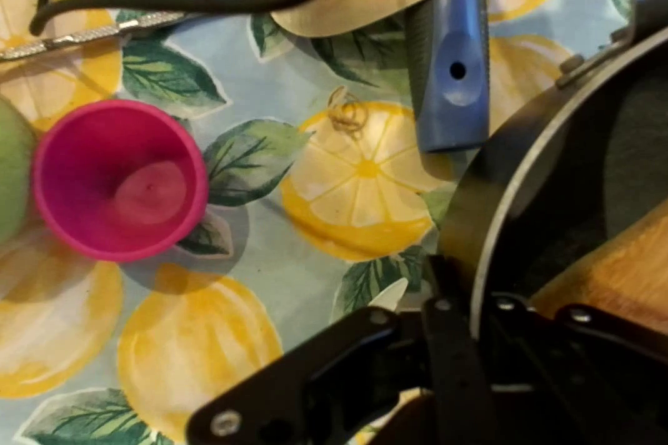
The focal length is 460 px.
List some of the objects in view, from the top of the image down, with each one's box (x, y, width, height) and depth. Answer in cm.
- blue handle utensil: [406, 0, 83, 152]; 18.6 cm
- pink cup: [32, 100, 177, 162]; 19.3 cm

